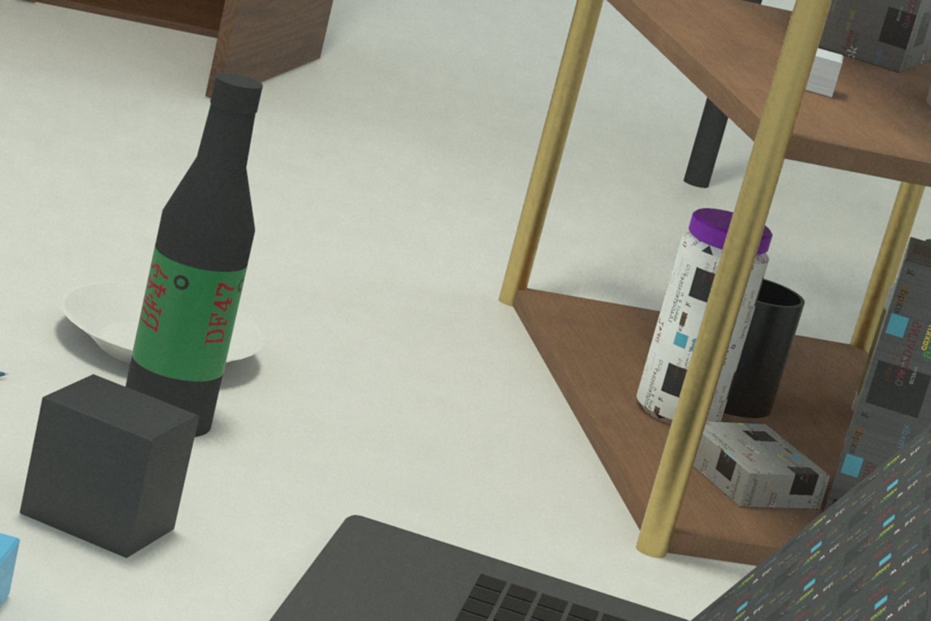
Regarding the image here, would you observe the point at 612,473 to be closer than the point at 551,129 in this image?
Yes

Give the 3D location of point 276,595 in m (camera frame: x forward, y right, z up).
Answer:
(1.277, -0.106, -0.161)

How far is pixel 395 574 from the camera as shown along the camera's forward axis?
1312 millimetres

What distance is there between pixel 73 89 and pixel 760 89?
89.6 cm

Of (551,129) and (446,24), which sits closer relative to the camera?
(551,129)

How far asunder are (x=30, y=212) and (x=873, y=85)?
2.196 ft

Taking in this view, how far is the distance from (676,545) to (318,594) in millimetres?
300

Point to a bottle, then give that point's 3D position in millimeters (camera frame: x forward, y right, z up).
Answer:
(200, 262), at (1414, -165, 30)

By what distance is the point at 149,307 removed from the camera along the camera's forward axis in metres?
1.436

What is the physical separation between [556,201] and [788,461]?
707mm

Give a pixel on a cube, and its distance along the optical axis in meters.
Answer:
[824, 73], 1.523 meters

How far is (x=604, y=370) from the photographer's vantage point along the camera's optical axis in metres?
1.736

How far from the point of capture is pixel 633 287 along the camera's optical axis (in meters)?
2.015

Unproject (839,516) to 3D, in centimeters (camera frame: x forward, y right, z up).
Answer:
(127.9, 21.1, -11.6)

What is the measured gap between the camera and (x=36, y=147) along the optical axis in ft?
6.483

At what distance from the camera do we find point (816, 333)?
6.624ft

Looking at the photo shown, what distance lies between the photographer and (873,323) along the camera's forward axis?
1.945 metres

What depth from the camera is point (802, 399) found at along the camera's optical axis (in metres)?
1.786
